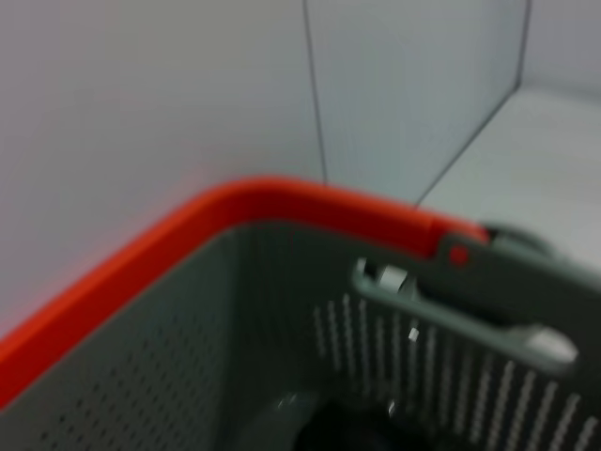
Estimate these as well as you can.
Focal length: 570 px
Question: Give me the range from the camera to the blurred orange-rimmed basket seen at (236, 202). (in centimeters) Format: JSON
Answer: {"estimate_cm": 29.6}

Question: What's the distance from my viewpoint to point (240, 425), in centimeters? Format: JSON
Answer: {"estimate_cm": 38.9}

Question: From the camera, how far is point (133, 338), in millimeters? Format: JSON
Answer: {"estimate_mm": 284}

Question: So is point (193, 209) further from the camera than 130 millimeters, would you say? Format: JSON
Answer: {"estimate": true}

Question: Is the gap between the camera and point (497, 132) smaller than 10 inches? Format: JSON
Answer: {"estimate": false}

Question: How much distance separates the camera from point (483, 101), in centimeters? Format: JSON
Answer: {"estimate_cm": 60.3}

